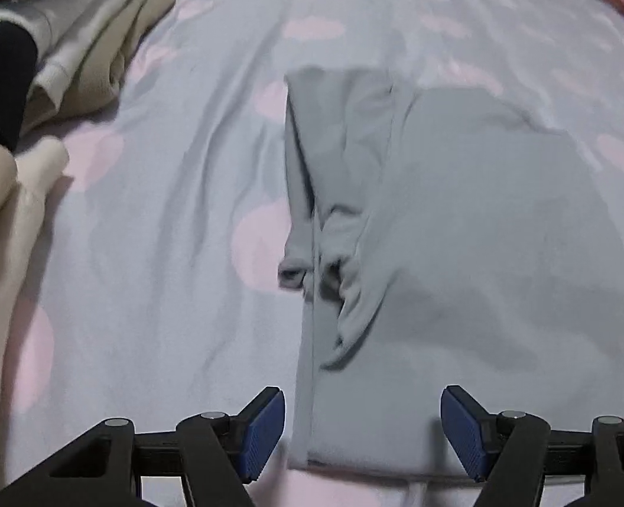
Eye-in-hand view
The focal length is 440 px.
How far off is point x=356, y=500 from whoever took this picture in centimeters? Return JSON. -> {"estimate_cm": 16.6}
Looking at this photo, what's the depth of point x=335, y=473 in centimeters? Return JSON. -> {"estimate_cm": 17.5}
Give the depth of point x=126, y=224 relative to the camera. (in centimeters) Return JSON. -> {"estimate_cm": 25.1}
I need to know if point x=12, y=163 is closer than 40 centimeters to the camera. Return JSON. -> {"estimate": true}
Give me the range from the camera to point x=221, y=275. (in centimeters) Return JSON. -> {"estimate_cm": 23.4}
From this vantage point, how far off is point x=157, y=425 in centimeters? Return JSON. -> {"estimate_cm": 18.3}
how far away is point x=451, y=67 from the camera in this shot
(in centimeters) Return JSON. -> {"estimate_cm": 41.5}
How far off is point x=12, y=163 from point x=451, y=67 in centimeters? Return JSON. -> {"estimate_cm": 40.1}
